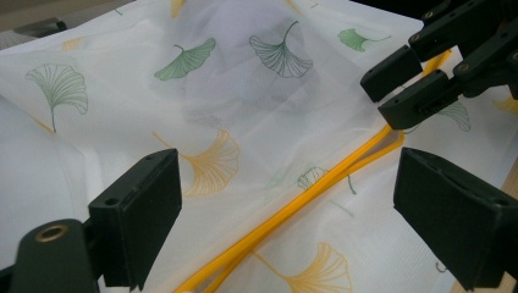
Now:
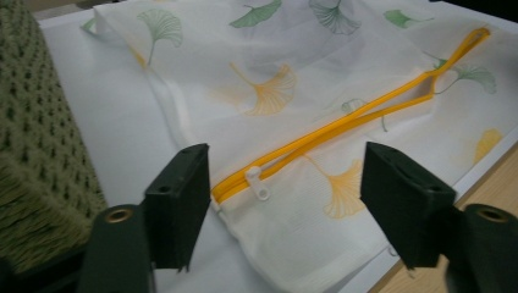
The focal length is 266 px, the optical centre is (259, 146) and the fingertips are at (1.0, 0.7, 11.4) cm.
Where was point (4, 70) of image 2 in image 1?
out of view
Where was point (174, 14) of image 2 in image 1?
[78, 68]
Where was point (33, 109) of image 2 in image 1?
out of view
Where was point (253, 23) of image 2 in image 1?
[182, 74]
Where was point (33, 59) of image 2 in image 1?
out of view
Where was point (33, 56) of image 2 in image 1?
out of view
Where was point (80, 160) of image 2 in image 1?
out of view
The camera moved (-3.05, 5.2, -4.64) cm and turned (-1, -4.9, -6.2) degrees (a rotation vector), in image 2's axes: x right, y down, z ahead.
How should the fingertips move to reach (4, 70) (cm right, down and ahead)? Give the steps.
In image 1: out of view, so can't triangulate
Estimated depth ~ 13.9 cm
Right of the camera = (x - centre x) * depth / focal length = (4 - 259) * 13.9 / 266 = -13.3 cm
Down from the camera = (y - centre y) * depth / focal length = (70 - 146) * 13.9 / 266 = -4.0 cm
From the fingertips = (right, down, depth) - fingertips = (-13.3, -4.0, 13.9) - (1.0, 0.7, 11.4) = (-14.3, -4.7, 2.5) cm
Would the fingertips close on that exact spot? no
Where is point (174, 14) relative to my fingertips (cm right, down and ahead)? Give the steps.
In image 1: (78, 68)
Lens distortion: small
Without the rotation = (78, 68) rotated by (1, 4.9, 6.2) degrees = (118, 50)
Disparity in x = 118 - 174 = -56 px
Pixels from centre = 118 - 259 = -141 px
Depth = (focal length * move right - pixels from centre * move ahead) / disparity = (266 * (-3.05) - (-141) * (-4.64)) / (-56) = (-811.3 - 654.24) / (-56) = -1465.54 / (-56) = 26.2 cm
Right of the camera ~ -8.4 cm
Down from the camera ~ -13.2 cm
From the fingertips = (right, down, depth) - fingertips = (-8.4, -13.2, 26.2) - (1.0, 0.7, 11.4) = (-9.4, -13.9, 14.8) cm
Would the fingertips close on that exact spot? no
